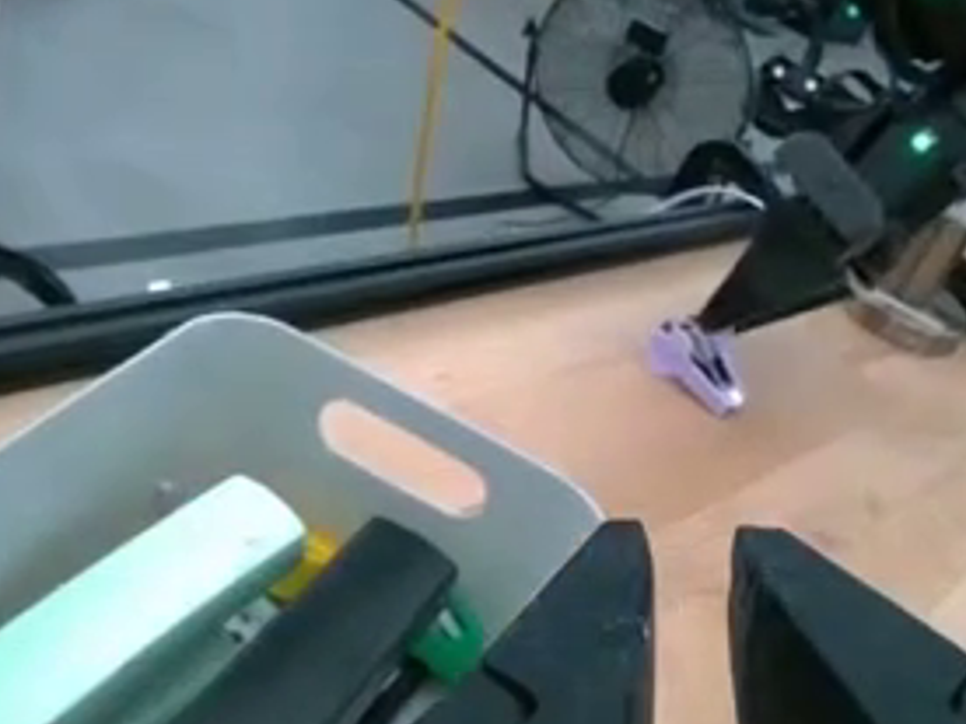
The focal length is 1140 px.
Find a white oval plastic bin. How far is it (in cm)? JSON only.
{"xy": [204, 407], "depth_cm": 34.2}
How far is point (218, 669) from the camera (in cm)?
29.1
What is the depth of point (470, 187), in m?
2.801
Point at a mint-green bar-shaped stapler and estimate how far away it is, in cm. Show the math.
Pixel: (43, 683)
Edge pixels: (36, 606), (114, 714)
Apparent span = √((114 - 36)² + (714 - 606)²) = 133 px
Actual span ≈ 3.2 cm
Distance from the camera = focal length · actual span / apparent span = 1140 · 3.2 / 133 = 27.4 cm
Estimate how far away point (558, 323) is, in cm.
57.5
